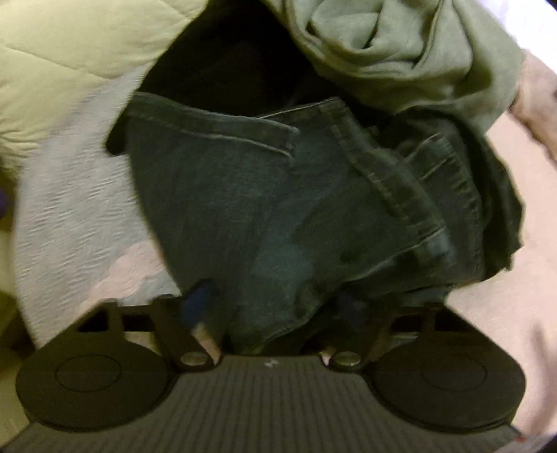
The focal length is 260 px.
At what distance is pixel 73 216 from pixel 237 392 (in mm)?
301

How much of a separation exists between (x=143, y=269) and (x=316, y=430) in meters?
0.21

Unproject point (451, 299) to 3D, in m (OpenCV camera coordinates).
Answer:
(0.173, 0.074, 0.208)

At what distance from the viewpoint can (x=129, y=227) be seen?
225 millimetres

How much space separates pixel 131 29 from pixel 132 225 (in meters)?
0.40

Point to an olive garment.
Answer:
(400, 51)

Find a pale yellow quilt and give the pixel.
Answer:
(68, 51)

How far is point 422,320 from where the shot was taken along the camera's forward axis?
0.07m

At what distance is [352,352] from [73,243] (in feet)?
0.96

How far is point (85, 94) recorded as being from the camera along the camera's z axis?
33.1 cm

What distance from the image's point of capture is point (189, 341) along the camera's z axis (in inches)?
2.65

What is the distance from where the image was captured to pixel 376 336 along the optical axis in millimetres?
68

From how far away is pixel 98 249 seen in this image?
0.707ft

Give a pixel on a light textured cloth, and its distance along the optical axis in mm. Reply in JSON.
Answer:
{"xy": [75, 208], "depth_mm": 239}

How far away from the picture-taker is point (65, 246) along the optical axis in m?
0.22

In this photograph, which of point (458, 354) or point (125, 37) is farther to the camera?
point (125, 37)

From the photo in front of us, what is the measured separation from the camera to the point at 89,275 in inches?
8.00

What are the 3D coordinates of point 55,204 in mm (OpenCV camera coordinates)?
(-290, -27, 243)

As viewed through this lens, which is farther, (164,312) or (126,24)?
(126,24)

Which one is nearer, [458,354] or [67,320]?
[458,354]
